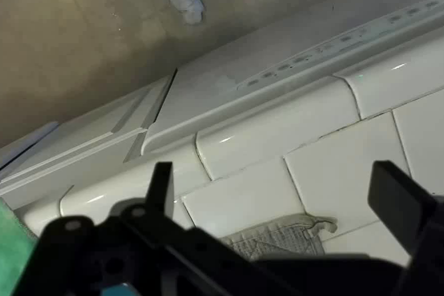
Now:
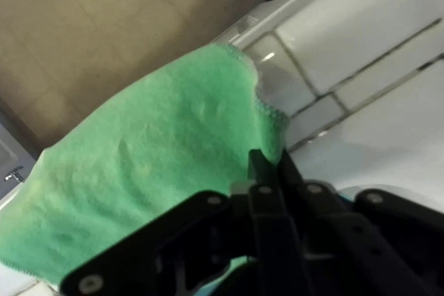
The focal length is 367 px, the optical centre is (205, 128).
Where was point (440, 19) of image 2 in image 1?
hidden
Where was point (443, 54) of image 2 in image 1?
hidden
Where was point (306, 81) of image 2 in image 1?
hidden
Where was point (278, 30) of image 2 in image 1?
[61, 202]
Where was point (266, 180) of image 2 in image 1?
on the gripper
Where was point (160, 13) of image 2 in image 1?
[90, 57]
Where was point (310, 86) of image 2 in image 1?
hidden
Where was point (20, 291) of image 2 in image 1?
out of view
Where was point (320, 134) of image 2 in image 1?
hidden
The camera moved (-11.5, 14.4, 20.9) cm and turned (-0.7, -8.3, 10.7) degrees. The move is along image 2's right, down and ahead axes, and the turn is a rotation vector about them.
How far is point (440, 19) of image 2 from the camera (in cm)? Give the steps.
Match in image 1: hidden, so can't triangulate
Estimated depth ≈ 17.7 cm
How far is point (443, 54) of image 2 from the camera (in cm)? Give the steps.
Match in image 1: hidden, so can't triangulate
Estimated depth ≈ 18.2 cm
